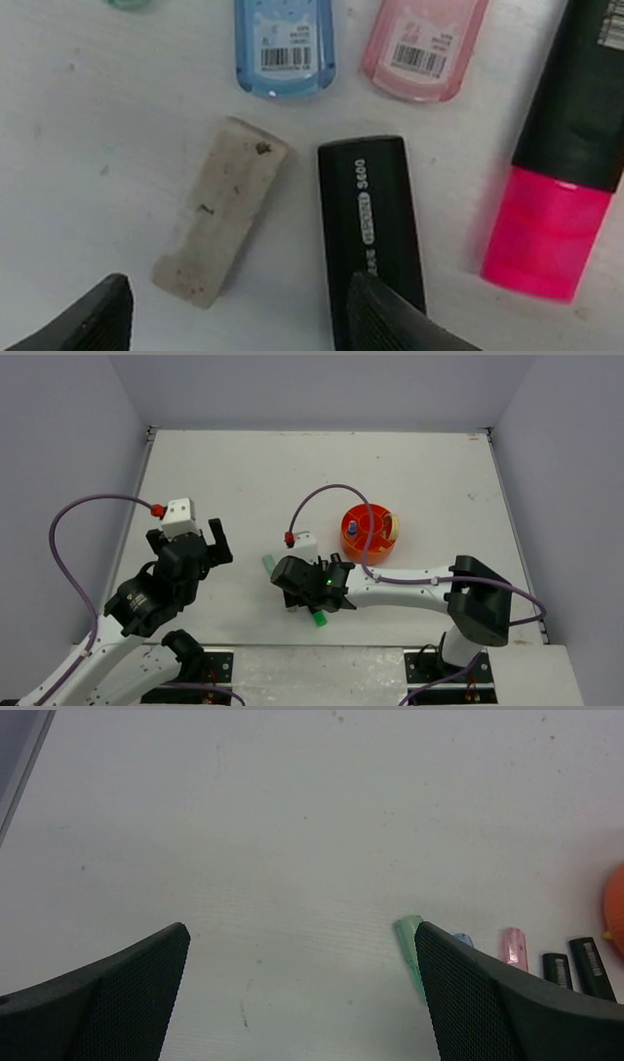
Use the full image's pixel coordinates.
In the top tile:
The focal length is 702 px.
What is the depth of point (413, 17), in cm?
17.9
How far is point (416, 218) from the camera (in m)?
0.202
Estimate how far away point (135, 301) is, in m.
0.220
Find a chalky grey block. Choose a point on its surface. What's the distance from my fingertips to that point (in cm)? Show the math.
Where the fingertips would meet: pixel (240, 279), depth ~ 14.9 cm
Chalky grey block: pixel (221, 211), depth ~ 20.2 cm
Ahead = object depth - fingertip depth = 20.2 - 14.9 = 5.3 cm
Right of the fingertips ~ -0.6 cm
Down from the fingertips ~ -1.3 cm
Distance = sqrt(ahead**2 + right**2 + down**2) = sqrt(5.3**2 + (-0.6)**2 + (-1.3)**2) = 5.5 cm
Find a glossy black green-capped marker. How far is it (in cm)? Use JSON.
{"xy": [370, 220], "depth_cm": 19.2}
